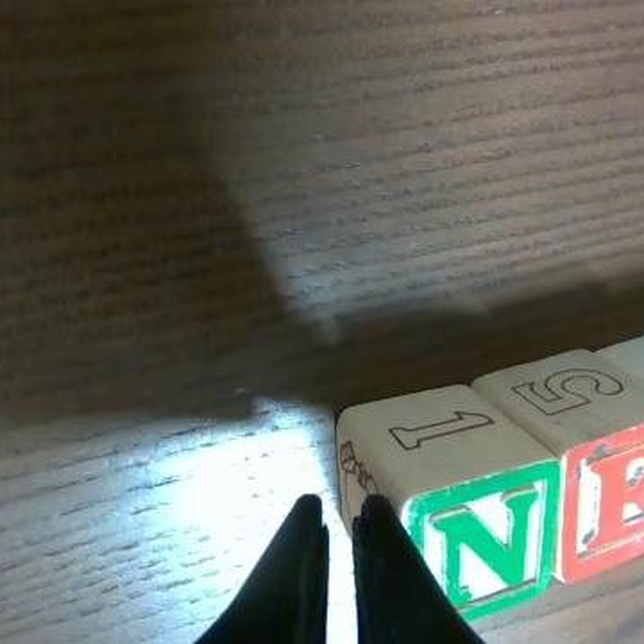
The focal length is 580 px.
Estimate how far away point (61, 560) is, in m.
0.106
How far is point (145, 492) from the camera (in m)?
0.107
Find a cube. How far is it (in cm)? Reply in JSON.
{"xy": [435, 453], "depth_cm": 9.8}
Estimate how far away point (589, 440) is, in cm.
9.7
